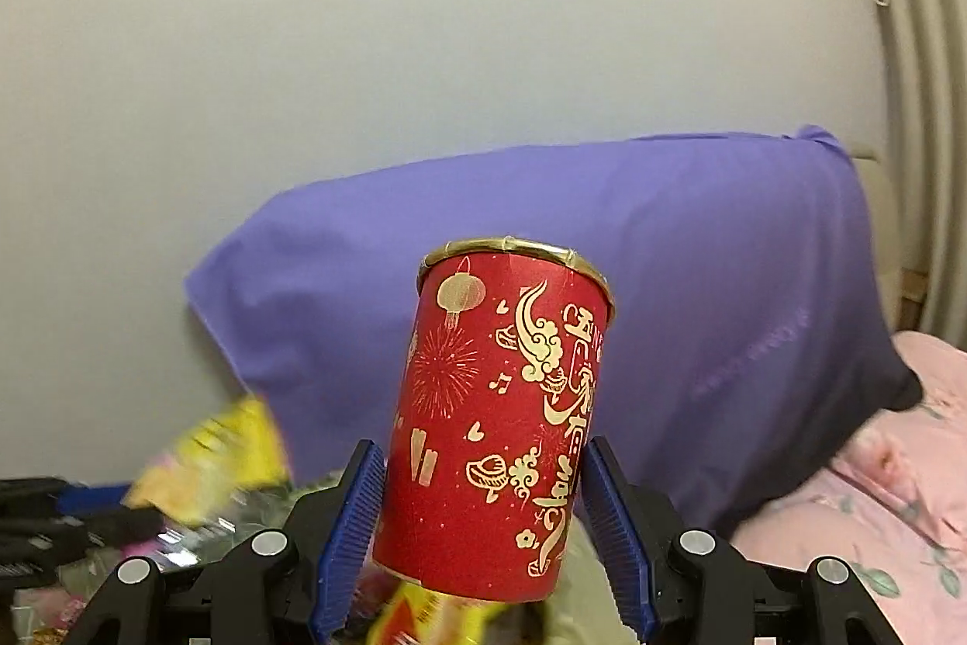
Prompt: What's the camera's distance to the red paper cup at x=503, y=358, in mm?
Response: Approximately 107 mm

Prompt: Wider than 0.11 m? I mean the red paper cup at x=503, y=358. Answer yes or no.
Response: No

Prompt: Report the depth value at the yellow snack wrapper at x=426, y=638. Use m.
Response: Approximately 0.221 m

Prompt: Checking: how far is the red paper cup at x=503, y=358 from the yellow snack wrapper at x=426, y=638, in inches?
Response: Approximately 7.9 in

